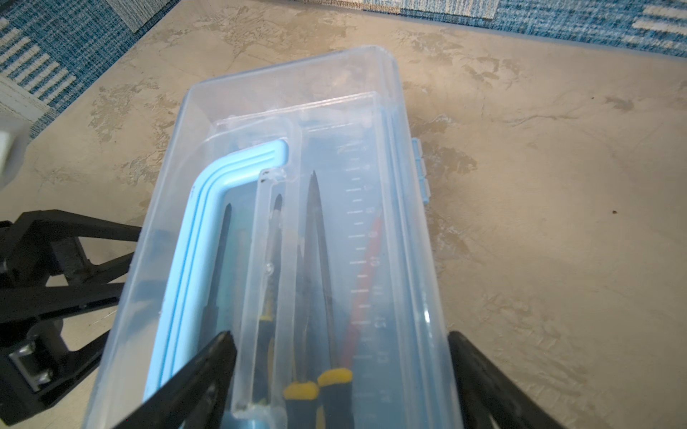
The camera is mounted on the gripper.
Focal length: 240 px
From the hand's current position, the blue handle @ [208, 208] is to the left.
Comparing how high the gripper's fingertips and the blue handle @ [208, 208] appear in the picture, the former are lower.
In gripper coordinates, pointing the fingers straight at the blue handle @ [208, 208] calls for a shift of 0.068 m left and 0.031 m up.
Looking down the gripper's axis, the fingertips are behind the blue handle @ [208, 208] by 0.054 m.
